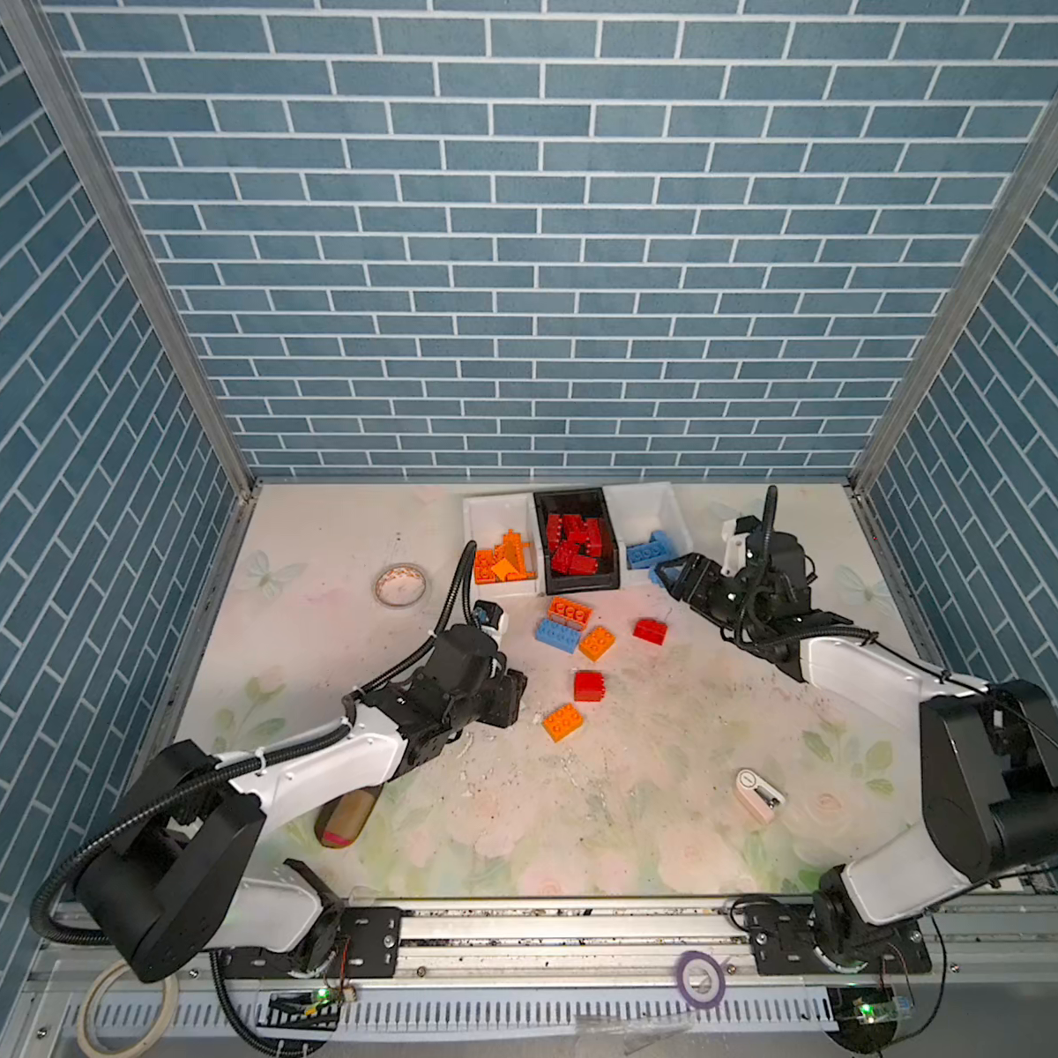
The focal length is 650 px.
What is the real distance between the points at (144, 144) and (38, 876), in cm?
89.5
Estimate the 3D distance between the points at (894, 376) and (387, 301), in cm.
84.2
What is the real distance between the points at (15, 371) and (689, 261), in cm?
85.7
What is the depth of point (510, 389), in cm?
111.2
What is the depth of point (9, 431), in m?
0.704
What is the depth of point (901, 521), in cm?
116.9
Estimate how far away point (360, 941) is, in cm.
75.1
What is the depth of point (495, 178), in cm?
85.3
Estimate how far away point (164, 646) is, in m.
1.007
